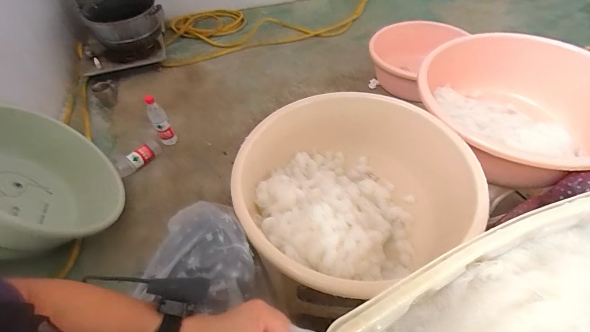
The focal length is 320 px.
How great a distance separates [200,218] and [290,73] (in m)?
1.24

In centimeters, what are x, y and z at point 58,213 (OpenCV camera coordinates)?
(-76.5, 15.5, 103.7)

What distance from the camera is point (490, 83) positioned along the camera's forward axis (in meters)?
0.95

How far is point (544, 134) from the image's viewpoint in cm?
67.9

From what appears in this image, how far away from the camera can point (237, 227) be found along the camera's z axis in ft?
1.74

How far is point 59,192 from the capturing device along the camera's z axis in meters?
1.04

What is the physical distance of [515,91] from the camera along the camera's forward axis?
3.048 ft

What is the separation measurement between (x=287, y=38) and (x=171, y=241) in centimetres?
149.6

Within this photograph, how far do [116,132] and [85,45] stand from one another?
1.917 ft

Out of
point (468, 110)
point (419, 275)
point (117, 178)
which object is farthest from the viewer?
point (117, 178)

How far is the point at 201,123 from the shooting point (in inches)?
53.51

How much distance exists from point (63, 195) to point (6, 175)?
0.15 m

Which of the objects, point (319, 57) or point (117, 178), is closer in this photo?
point (117, 178)

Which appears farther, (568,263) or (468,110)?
(468,110)

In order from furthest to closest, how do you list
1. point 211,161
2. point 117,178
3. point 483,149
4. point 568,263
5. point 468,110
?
point 211,161 > point 117,178 > point 468,110 > point 483,149 > point 568,263

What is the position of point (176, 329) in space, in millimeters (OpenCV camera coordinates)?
(-136, 187, 366)

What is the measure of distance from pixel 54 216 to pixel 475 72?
1.38m

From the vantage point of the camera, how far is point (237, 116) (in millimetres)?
1349

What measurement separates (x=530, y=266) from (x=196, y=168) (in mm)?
999

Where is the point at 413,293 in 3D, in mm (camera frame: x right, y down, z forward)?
(164, 176, 443)

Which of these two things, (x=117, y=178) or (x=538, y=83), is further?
(x=117, y=178)

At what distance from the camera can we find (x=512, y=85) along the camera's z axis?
3.042ft

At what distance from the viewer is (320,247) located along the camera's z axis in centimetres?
51.7
